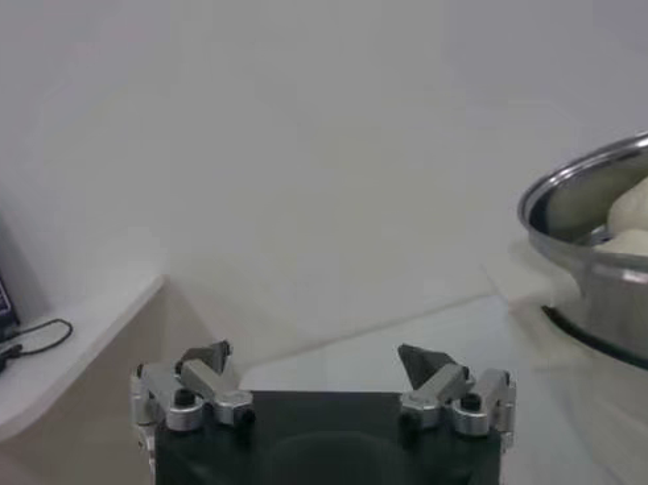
Depth estimate for point (50, 465), please. Give it in inches. Round it.
32 inches
In this photo, does point (86, 42) lie less than 10 inches from the point the shot was taken from? (Y/N)
N
Please tell me whether point (635, 237) or point (440, 273) is farther from the camera.
point (440, 273)
